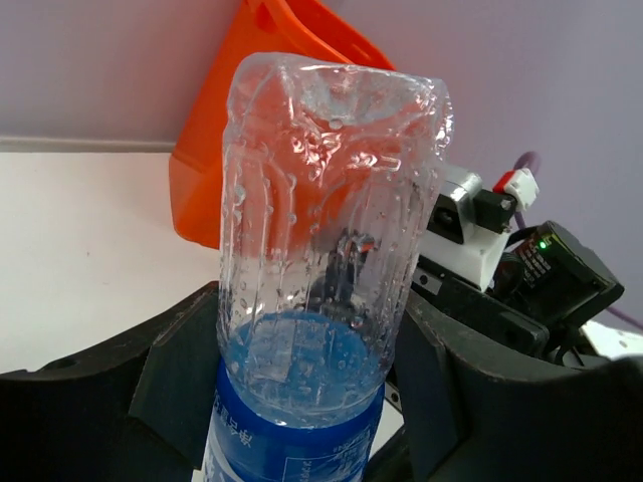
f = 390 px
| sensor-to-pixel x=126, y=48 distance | 58.0 centimeters |
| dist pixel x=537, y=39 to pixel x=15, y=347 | 82.9 centimeters |
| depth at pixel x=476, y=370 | 6.7 centimeters |
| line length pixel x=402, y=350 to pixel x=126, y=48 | 64.6 centimeters |
